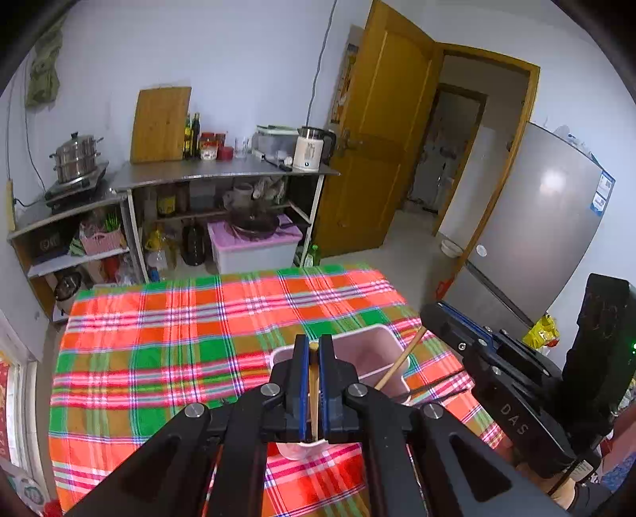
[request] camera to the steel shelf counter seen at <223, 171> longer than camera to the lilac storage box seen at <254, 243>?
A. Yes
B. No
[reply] B.
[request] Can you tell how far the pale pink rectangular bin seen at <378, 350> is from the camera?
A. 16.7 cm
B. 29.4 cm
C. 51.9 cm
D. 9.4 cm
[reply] B.
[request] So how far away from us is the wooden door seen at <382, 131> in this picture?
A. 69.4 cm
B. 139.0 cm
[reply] B.
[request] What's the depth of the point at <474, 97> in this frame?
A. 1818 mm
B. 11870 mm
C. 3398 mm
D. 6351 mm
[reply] A.
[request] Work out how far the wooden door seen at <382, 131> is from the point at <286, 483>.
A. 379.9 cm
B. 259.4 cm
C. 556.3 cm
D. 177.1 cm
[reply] D.
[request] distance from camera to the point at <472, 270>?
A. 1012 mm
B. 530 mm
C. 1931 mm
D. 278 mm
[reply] A.
